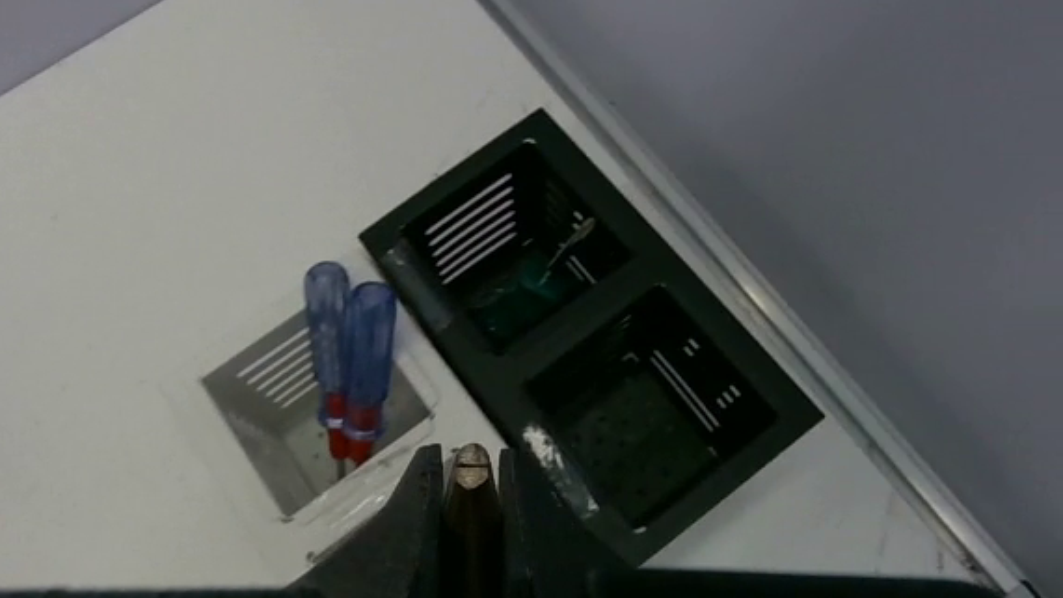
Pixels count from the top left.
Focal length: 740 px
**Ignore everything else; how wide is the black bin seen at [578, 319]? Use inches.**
Around 4 in.

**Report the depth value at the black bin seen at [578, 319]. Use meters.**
Around 0.31 m.

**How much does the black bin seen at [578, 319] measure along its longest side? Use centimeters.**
Around 19 cm.

